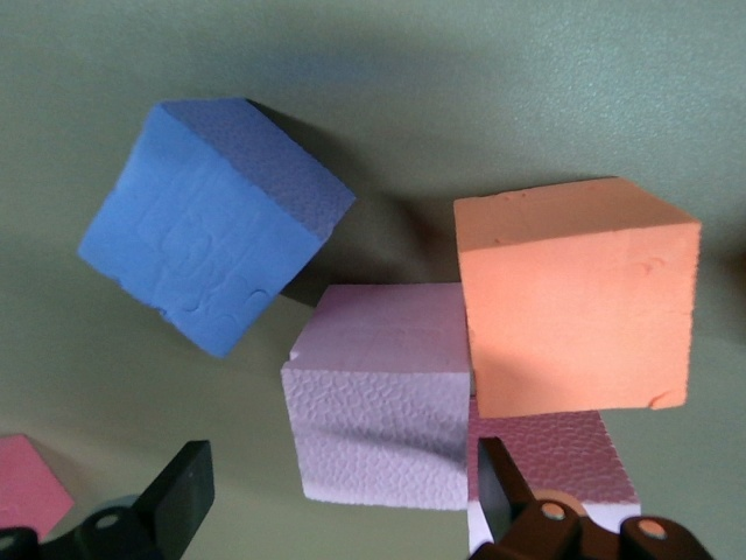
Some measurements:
How does the arm need to move the fingertips, in the gripper frame, to reach the pale pink matte foam cube @ (563, 452) in m?
0.085 m to the right, then 0.009 m down, then 0.012 m forward
Tell me the sideways offset of the pebble-textured pink foam cube @ (377, 370) relative to the end effector. Use m.
0.011 m to the right
